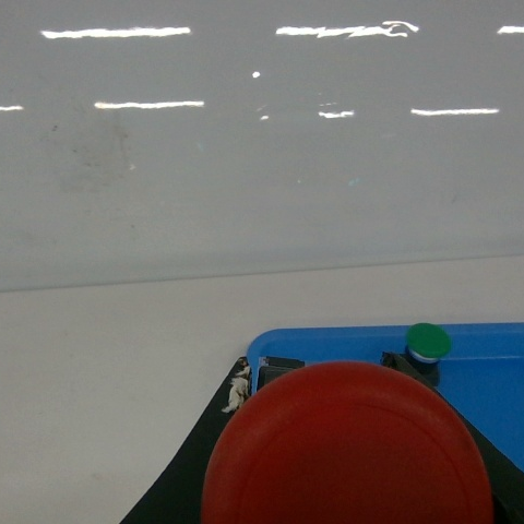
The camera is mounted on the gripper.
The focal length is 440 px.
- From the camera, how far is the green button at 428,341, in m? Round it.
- 0.38 metres.
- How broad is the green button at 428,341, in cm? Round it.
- 4 centimetres.
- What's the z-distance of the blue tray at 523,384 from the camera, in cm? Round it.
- 44 centimetres.
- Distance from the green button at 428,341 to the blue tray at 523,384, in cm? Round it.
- 14 centimetres.
